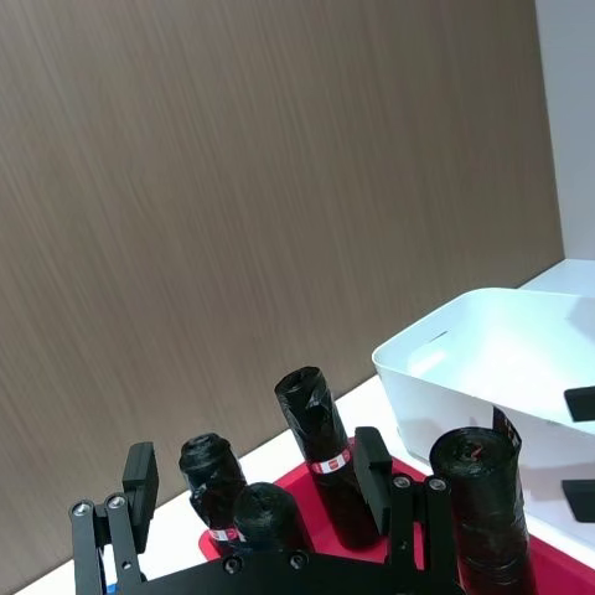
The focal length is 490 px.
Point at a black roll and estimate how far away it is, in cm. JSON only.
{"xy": [303, 393], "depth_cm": 39.3}
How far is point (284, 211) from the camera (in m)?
0.597
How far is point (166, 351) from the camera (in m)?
0.555
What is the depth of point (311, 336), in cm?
63.9
